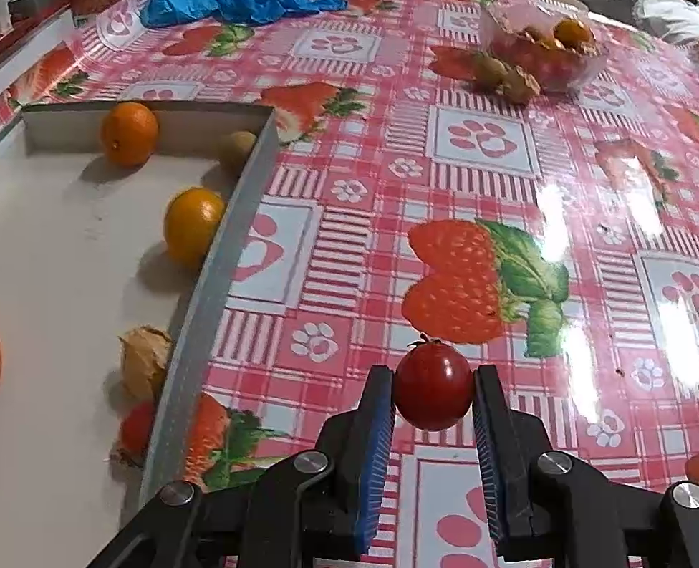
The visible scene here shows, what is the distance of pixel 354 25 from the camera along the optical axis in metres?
0.40

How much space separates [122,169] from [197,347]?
0.15 meters

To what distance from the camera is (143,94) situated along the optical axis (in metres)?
0.31

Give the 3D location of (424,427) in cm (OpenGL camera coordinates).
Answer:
(1.9, -3.9, -11.5)

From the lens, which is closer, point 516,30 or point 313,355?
point 313,355

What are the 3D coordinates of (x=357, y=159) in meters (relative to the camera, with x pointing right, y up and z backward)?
(0.004, 0.075, -0.260)

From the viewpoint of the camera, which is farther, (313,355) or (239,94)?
(239,94)

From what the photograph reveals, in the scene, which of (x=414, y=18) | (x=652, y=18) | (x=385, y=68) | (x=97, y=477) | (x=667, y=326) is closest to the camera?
(x=97, y=477)

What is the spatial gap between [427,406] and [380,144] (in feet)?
0.66

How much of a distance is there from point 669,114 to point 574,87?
0.13 meters

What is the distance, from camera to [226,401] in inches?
6.68

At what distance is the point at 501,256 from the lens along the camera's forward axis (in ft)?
0.71

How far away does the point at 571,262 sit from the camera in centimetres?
21.6

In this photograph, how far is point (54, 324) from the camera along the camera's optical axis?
18.1 centimetres

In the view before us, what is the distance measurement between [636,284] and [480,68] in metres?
0.21

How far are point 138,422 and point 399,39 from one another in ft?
1.26

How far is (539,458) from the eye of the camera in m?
0.07

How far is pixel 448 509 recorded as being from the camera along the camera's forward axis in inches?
5.71

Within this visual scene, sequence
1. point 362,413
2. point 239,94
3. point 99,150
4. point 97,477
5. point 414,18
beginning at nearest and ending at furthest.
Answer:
point 362,413 → point 97,477 → point 99,150 → point 239,94 → point 414,18

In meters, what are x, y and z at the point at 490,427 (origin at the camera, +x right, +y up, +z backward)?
(0.029, -0.031, -0.088)

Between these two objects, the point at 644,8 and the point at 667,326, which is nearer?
the point at 667,326

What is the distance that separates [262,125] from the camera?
239 mm

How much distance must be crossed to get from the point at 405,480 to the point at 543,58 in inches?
12.76
